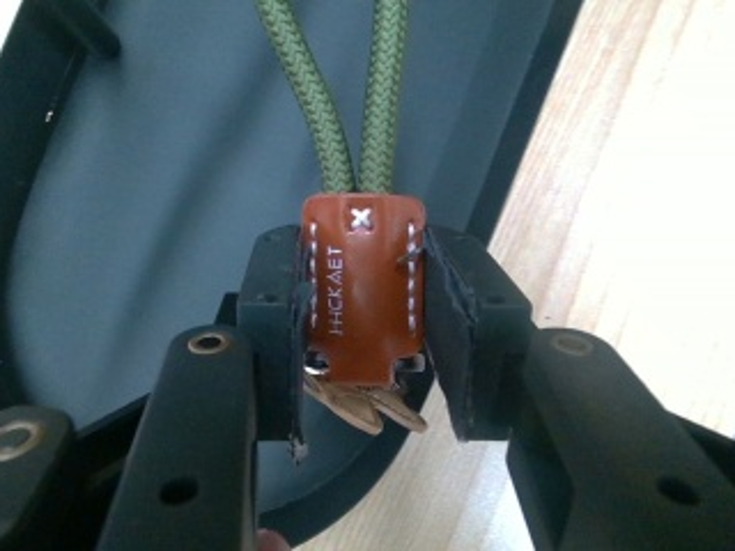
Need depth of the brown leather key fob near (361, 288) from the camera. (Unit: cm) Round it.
10 cm
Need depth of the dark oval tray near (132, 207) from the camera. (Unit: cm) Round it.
17 cm
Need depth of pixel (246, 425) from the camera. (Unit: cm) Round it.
6 cm
